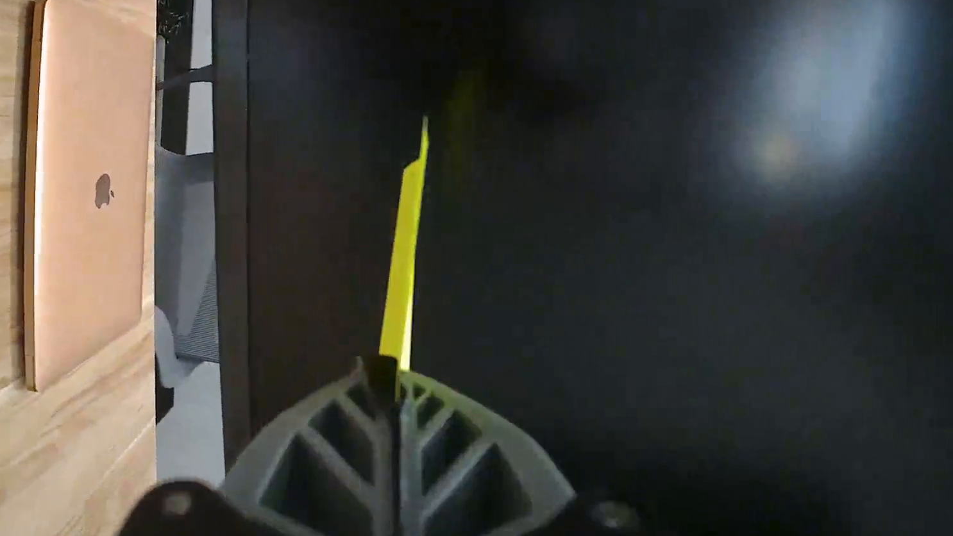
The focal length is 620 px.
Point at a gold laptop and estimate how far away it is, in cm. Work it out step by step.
Pixel: (89, 61)
Edges: (76, 366), (94, 8)
Size in the image = √((94 − 76)² + (366 − 8)²) = 358 px
Actual size ≈ 30.7 cm
Depth = focal length × actual size ÷ size in the image = 620 × 30.7 ÷ 358 = 53.2 cm
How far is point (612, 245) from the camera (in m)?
0.23
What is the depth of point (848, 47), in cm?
19.8
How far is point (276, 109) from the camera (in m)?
0.23
